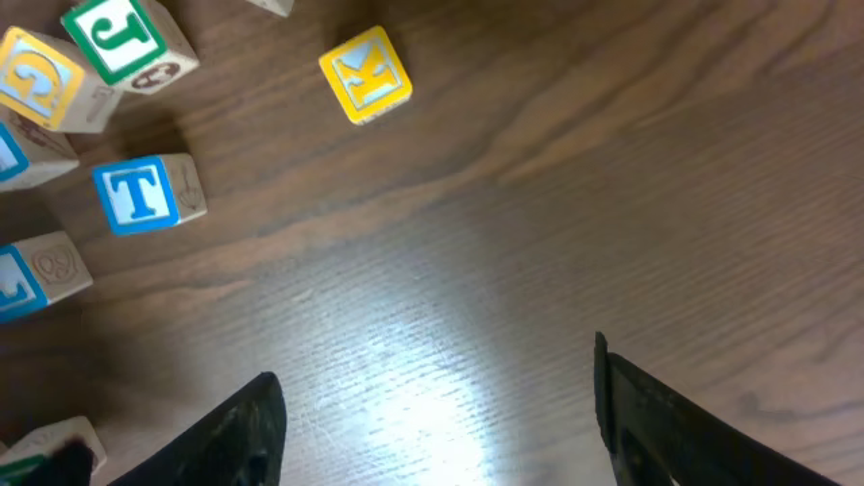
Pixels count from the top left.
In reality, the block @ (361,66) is 3.0cm wide.
